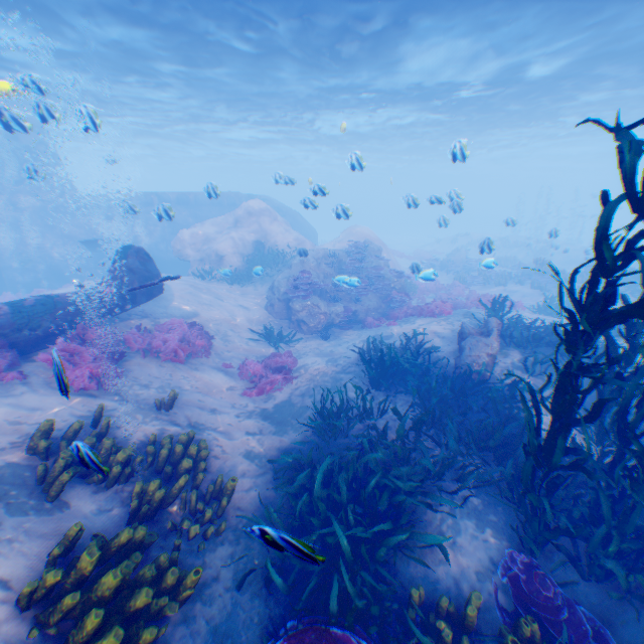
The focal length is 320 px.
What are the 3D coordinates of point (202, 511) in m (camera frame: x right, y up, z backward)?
(-2.04, -3.24, -5.51)

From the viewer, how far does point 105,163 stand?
56781 millimetres

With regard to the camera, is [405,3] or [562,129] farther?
[562,129]

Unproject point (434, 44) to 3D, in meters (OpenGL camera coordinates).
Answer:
(5.34, 13.18, -15.31)

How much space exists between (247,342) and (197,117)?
2454 centimetres

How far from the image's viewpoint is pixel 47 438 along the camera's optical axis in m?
4.98

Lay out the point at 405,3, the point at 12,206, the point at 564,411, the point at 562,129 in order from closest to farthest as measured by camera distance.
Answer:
the point at 564,411 → the point at 405,3 → the point at 12,206 → the point at 562,129

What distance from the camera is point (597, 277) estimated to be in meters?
3.72

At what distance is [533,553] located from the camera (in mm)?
5211

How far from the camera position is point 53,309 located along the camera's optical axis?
8.07 m

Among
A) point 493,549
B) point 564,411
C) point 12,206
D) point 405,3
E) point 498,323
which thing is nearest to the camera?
point 564,411

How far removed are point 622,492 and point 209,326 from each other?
12.2 m

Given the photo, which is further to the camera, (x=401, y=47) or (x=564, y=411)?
(x=401, y=47)

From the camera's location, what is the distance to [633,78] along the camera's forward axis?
64.2ft

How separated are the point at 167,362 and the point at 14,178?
21911mm

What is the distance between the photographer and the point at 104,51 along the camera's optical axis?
15.9m

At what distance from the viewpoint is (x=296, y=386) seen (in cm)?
1013

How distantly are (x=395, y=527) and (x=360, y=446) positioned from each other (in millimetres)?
1704

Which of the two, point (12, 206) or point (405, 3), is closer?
point (405, 3)

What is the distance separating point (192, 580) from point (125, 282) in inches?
345

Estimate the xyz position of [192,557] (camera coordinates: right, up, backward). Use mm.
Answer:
(-1918, -3501, -4777)

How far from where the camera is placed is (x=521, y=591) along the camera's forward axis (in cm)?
466

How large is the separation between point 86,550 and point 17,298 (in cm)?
2098
